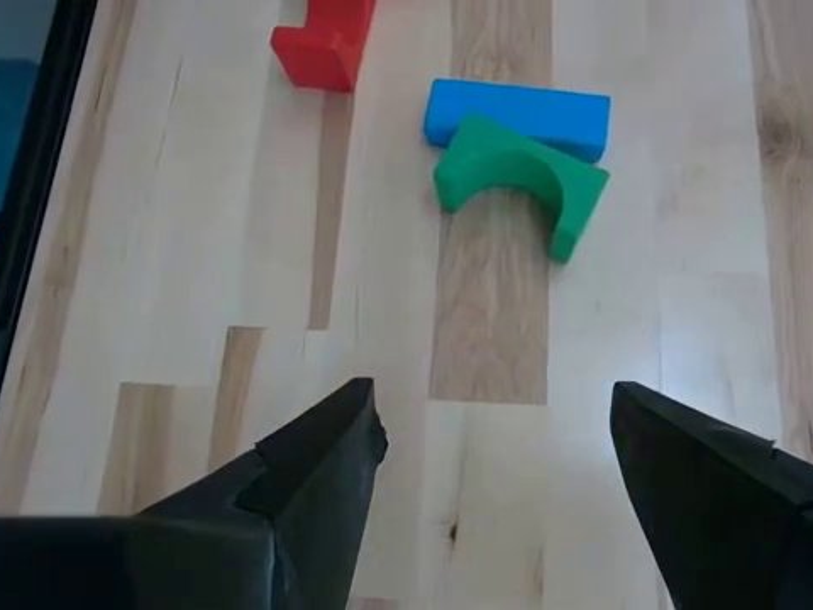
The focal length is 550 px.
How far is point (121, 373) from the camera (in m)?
0.231
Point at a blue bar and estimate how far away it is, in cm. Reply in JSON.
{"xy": [517, 114], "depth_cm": 22.7}
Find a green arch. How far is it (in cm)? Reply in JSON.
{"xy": [519, 168], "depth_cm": 21.8}
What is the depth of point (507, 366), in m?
0.217
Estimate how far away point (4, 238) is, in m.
0.250
